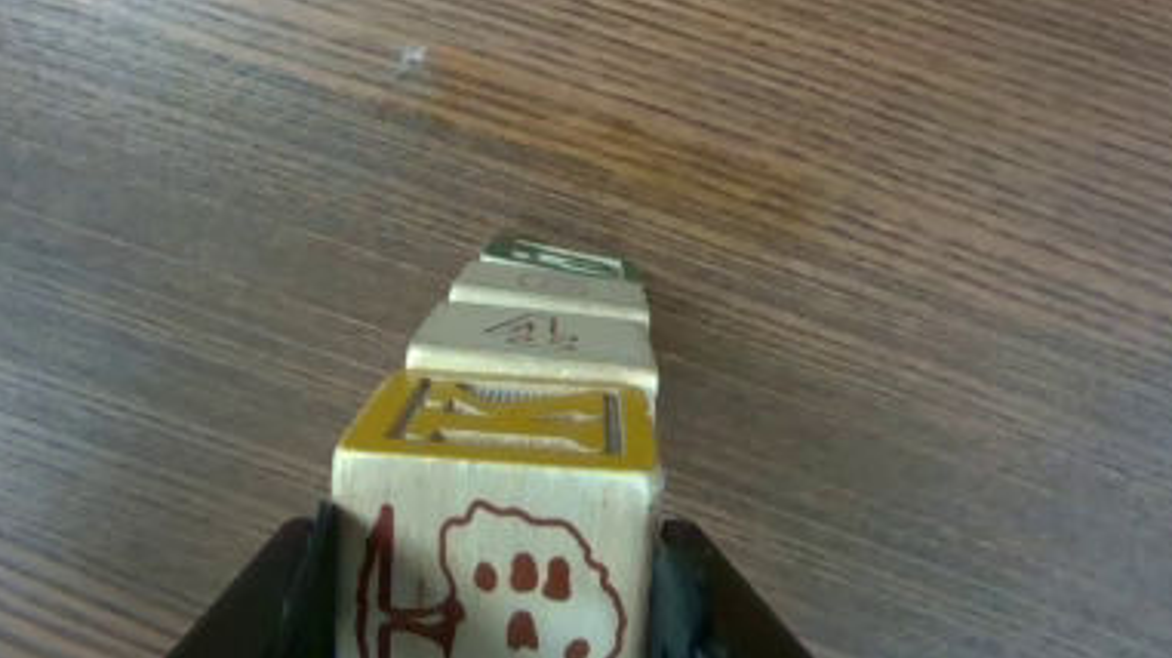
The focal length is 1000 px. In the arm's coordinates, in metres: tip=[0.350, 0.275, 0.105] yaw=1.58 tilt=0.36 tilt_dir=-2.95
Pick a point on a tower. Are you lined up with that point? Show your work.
Tower: pixel (530, 345)
Going straight down, the gripper lands at: (493, 569)
Error right in the image ~ 0.002 m
Error up in the image ~ 0.015 m
Image right, in the arm's axes = (cos(yaw), sin(yaw)) = (cos(1.58), sin(1.58)) = (-0.009, 1.000)
Image up, in the arm's axes = (-sin(yaw), cos(yaw)) = (-1.000, -0.009)
Move = error right * image right + error up * image up = 0.002 * (-0.009, 1.000) + 0.015 * (-1.000, -0.009) = (-0.015, 0.002) m
Goal = tip + move = (0.350, 0.275) + (-0.015, 0.002) = (0.335, 0.277) m
Distance to move = sqrt((-0.015)**2 + 0.002**2) = 0.015 m
Lined up (within 0.02 m)? 0.015 < 0.02, so yes
